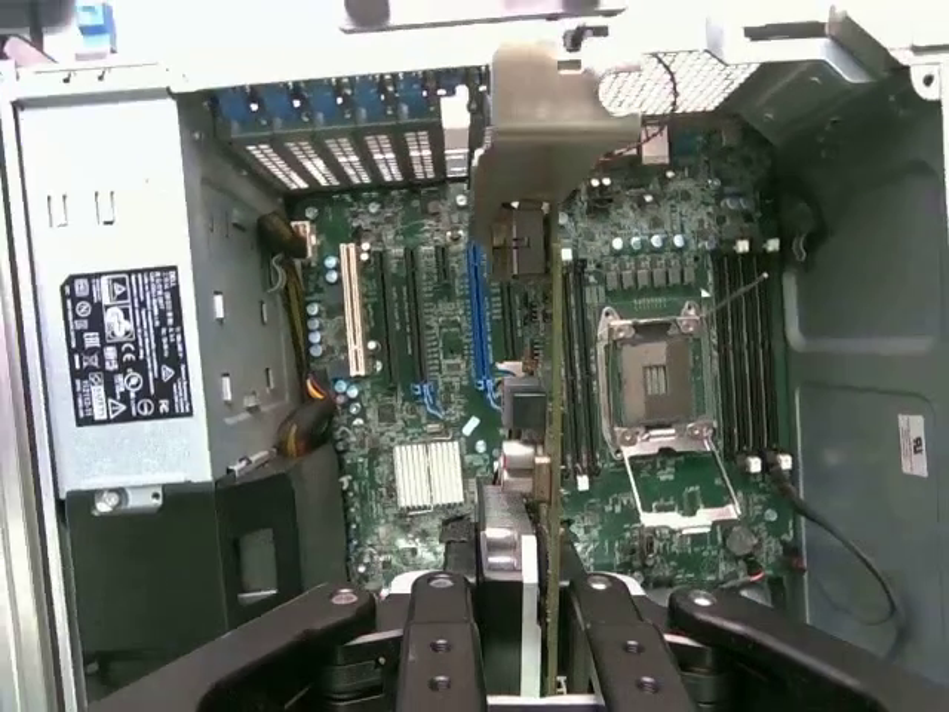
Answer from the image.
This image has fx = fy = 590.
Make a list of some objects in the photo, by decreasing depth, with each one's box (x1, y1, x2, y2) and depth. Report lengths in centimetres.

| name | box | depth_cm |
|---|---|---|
| blue plastic object | [76, 1, 117, 56] | 39.6 |
| silver heatsink | [393, 441, 464, 510] | 39.2 |
| blue plastic object | [466, 242, 500, 409] | 38.6 |
| metal computer case | [0, 16, 949, 709] | 31.5 |

